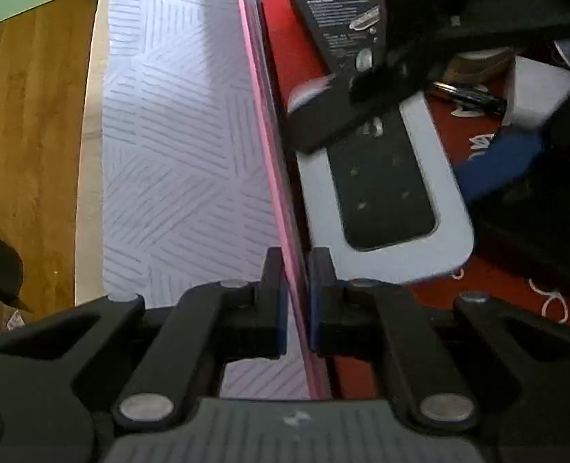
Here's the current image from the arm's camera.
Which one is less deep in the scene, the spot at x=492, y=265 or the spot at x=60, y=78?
spot at x=492, y=265

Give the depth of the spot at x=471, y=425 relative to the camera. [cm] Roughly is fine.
6

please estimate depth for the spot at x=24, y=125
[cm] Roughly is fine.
120

